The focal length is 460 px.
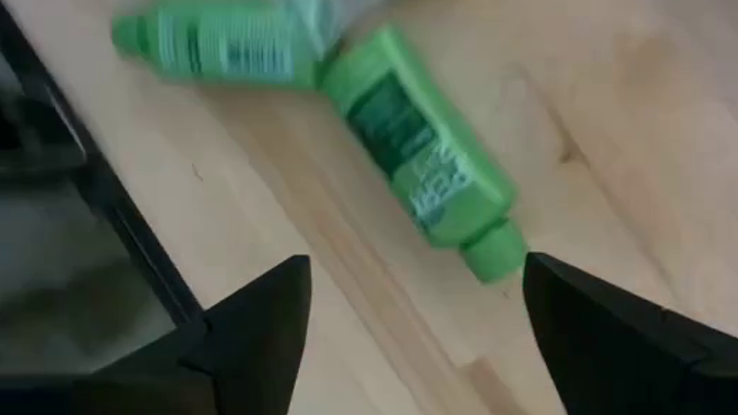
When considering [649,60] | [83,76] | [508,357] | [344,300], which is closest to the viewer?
[649,60]

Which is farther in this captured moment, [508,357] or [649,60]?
[508,357]

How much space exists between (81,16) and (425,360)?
0.239 m

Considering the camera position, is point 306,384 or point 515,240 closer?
point 515,240

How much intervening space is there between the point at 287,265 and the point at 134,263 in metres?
0.185

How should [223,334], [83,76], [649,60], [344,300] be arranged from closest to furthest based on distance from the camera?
[223,334] → [649,60] → [344,300] → [83,76]

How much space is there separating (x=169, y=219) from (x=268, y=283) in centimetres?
16.9

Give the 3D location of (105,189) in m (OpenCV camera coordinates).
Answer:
(-0.136, -0.009, 0.242)

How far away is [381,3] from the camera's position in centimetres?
18.4

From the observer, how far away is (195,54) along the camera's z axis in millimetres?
186

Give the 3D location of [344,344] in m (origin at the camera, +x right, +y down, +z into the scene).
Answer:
(-0.011, 0.063, 0.213)

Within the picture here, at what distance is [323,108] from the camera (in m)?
0.199

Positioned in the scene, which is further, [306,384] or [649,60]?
[306,384]

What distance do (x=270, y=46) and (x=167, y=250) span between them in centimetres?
12.5

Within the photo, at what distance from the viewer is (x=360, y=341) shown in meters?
0.210

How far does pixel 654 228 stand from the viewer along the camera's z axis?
163 millimetres

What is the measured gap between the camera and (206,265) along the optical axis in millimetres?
233

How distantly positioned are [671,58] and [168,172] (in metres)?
0.220

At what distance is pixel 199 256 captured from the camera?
23.3cm

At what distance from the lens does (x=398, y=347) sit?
20.4 centimetres

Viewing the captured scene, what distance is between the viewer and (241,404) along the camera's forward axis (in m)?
0.067

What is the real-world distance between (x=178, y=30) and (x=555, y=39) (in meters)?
0.146

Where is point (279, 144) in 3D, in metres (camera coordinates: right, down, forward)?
(-0.040, -0.028, 0.209)
